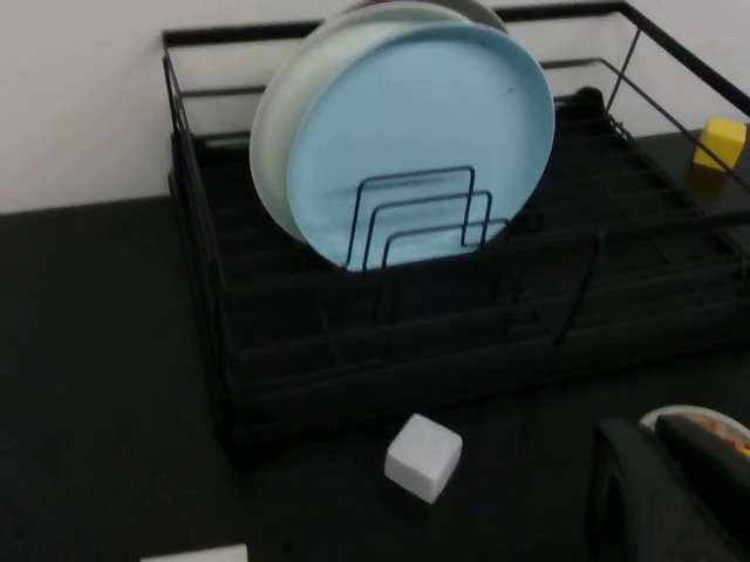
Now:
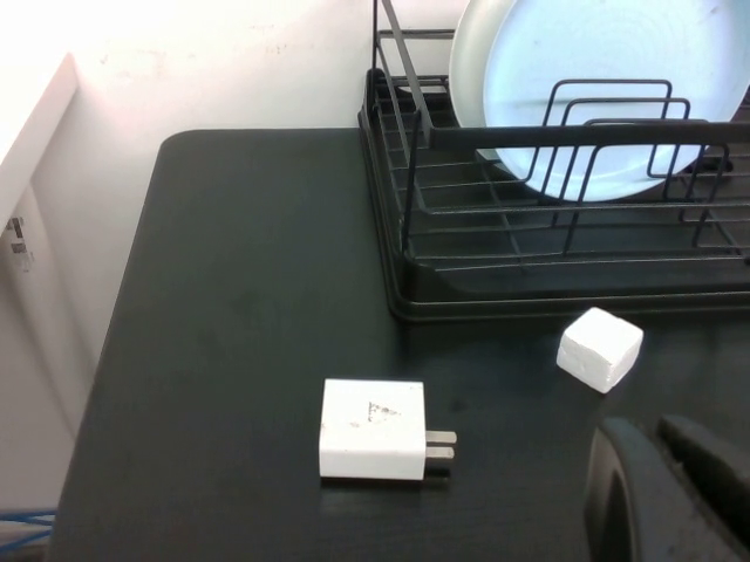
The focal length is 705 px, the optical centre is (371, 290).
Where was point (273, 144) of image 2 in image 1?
[74, 227]
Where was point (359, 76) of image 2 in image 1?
[163, 139]
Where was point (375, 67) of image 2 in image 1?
[178, 131]
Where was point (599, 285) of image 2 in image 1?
[420, 385]
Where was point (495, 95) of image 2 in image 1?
[301, 190]
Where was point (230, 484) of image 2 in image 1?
out of view
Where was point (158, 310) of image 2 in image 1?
out of view
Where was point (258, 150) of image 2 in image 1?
[56, 238]
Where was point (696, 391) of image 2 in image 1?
[515, 494]
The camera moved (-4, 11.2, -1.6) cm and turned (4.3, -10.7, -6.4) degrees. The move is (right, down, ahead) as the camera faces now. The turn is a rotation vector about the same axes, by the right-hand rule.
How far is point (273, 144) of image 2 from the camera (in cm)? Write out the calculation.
In image 1: (74, 227)
Lens distortion: small
Without the rotation = (74, 227) rotated by (-4.3, 10.7, 6.4) degrees = (225, 259)
Parallax in y = 259 - 144 = 115 px
Pixels from centre = 259 - 290 = -31 px
Depth = (focal length × move down - pixels from centre × move ahead) / parallax = (705 × 11.2 - (-31) × (-1.6)) / 115 = (7896 - 49.6) / 115 = 7846.4 / 115 = 68.2 cm
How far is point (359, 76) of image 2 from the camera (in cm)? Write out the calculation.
In image 1: (163, 139)
Lens distortion: small
Without the rotation = (163, 139) rotated by (-4.3, 10.7, 6.4) degrees = (316, 184)
Parallax in y = 184 - 76 = 108 px
Pixels from centre = 184 - 290 = -106 px
Depth = (focal length × move down - pixels from centre × move ahead) / parallax = (705 × 11.2 - (-106) × (-1.6)) / 108 = (7896 - 169.6) / 108 = 7726.4 / 108 = 71.5 cm
